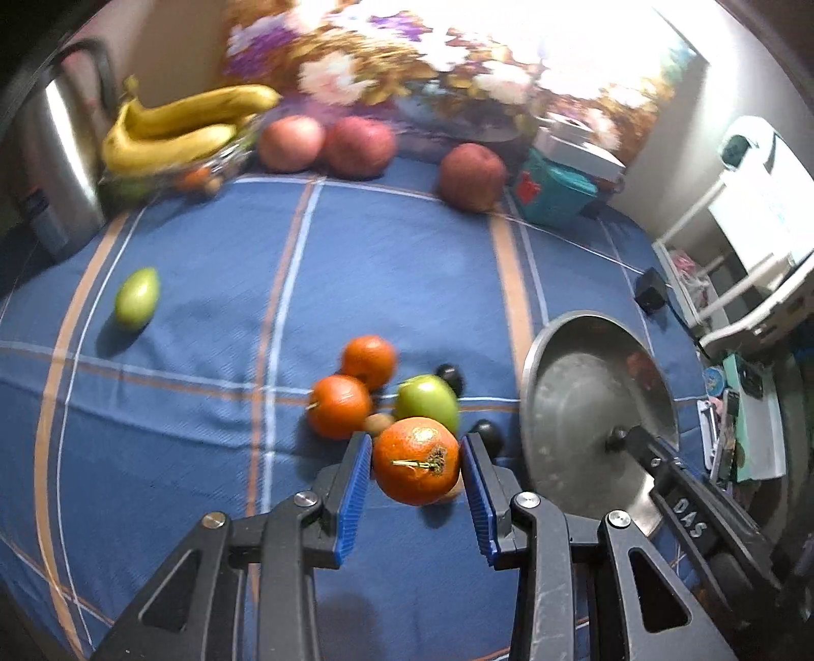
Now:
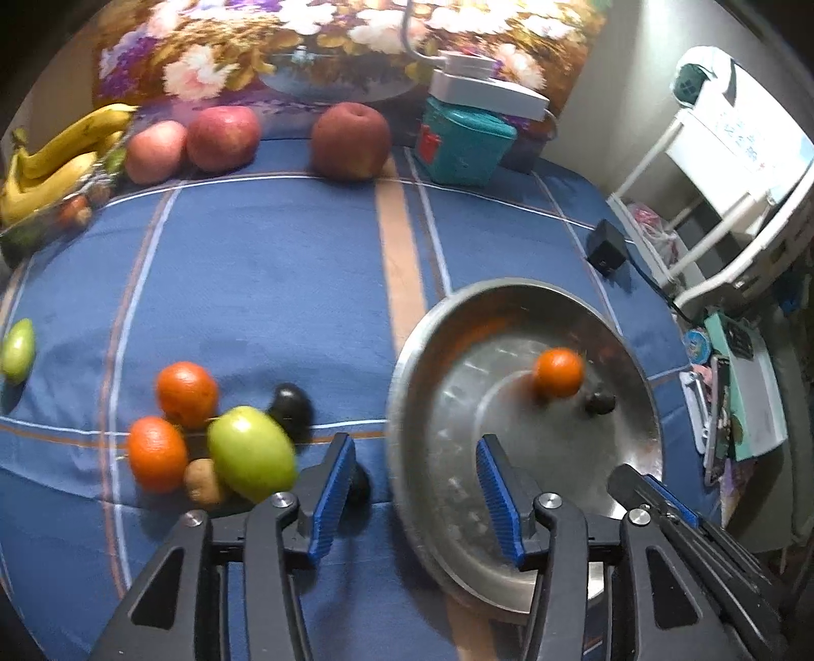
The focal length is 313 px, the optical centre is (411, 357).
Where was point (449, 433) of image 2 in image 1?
[542, 416]
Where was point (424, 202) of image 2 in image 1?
[524, 238]
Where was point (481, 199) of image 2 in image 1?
[562, 240]
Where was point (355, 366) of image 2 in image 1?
[486, 359]
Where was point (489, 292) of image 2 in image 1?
[577, 319]
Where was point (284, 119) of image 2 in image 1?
[407, 140]
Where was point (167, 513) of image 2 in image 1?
[325, 460]
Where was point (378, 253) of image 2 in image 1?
[497, 276]
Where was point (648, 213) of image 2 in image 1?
[686, 261]
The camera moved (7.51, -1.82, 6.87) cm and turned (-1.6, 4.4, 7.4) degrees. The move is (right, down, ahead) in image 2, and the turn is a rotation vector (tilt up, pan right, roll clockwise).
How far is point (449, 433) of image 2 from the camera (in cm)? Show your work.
In image 1: (542, 416)
Lens distortion: too large to triangulate
Depth by eye ≈ 18.7 cm
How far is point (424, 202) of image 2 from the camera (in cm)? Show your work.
In image 1: (524, 238)
Lens distortion: too large to triangulate
Depth by eye ≈ 26.7 cm
